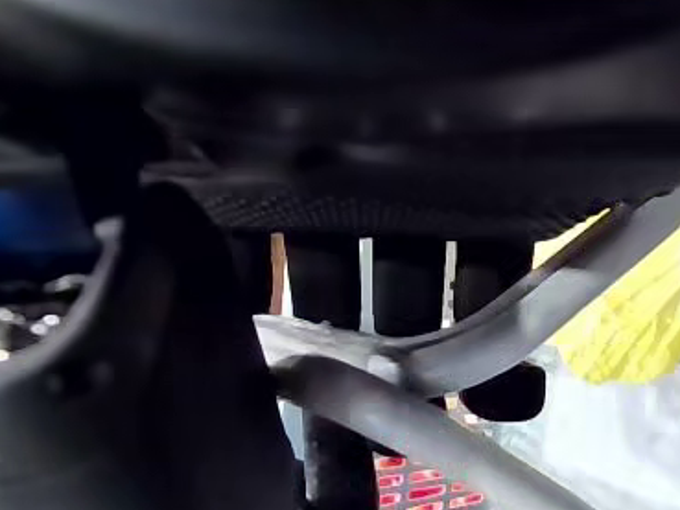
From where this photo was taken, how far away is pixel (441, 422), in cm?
8.2 cm
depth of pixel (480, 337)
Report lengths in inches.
3.5 in
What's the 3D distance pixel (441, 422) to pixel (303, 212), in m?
0.038 m
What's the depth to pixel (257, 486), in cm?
6.6 cm
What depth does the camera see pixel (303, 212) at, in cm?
7.4 cm
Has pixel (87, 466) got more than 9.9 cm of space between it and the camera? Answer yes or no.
no
